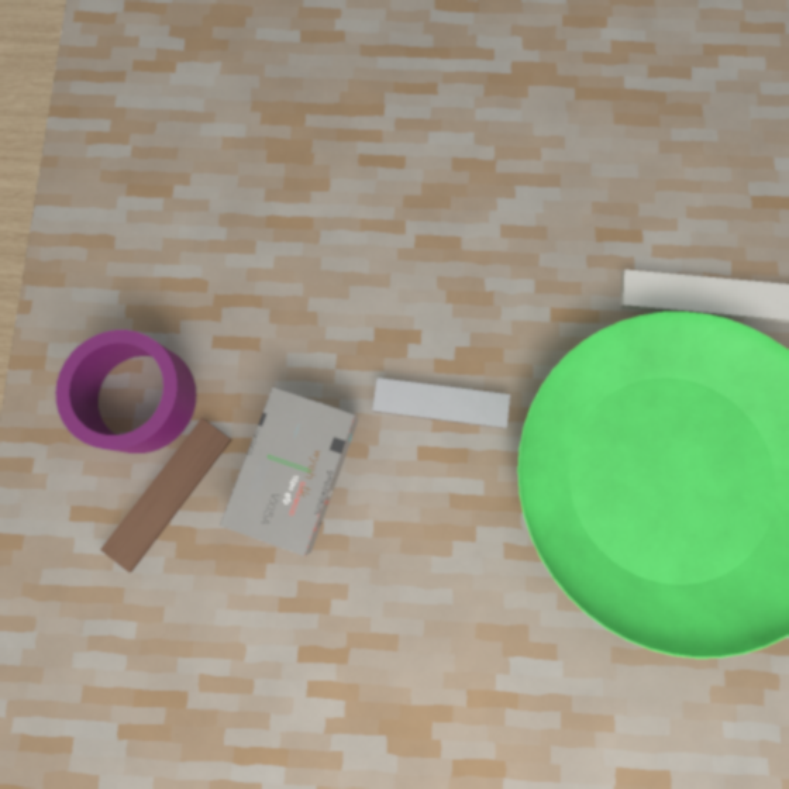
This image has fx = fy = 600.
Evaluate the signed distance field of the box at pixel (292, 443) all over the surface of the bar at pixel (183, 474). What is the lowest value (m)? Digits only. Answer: 0.026
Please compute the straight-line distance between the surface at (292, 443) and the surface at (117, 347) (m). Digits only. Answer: 0.169
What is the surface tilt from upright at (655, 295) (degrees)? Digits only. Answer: 90
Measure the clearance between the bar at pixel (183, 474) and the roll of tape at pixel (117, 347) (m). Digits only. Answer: 0.007
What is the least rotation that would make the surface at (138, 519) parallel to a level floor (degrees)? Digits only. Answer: 0
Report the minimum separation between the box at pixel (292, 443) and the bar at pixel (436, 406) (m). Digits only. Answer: 0.014
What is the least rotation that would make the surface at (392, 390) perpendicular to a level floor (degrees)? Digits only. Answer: 90
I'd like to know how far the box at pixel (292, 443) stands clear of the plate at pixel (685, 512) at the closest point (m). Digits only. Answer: 0.135
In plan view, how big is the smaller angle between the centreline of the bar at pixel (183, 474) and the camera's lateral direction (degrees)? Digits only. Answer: 54
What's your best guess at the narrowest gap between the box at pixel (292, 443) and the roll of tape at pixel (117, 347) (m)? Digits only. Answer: 0.067
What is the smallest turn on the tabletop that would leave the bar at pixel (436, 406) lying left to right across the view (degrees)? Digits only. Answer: 7
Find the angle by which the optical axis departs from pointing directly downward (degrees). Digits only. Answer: 10
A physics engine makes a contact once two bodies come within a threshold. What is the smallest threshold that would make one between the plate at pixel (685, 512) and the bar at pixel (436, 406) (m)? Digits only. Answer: 0.022
